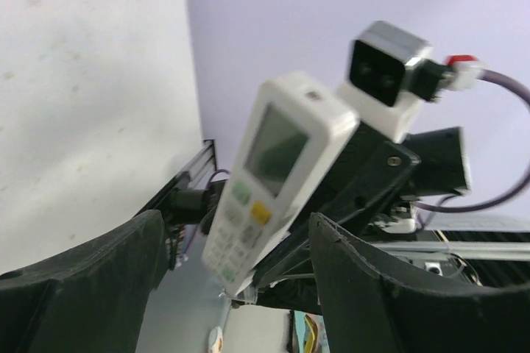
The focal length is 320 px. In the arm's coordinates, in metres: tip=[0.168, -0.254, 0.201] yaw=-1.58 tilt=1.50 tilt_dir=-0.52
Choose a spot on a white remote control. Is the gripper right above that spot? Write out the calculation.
White remote control: at (302, 124)
Going straight down, the gripper lands at: (234, 216)
Gap right in the image ≈ -0.042 m, ignoring height (the point only appears right of the landing spot because of the viewpoint)
Gap up in the image ≈ 0.029 m
Image right, in the arm's axes = (cos(yaw), sin(yaw)) = (cos(-1.58), sin(-1.58)) = (-0.009, -1.000)
Image up, in the arm's axes = (-sin(yaw), cos(yaw)) = (1.000, -0.009)
Move = gap right · image right + gap up · image up = -0.042 · (-0.009, -1.000) + 0.029 · (1.000, -0.009) = (0.029, 0.042) m
New position = tip + move = (0.168, -0.254) + (0.029, 0.042) = (0.197, -0.212) m
Length of the move = √(0.029² + 0.042²) = 0.051 m
Lined up (within 0.02 m)? 0.051 ≥ 0.02, so no
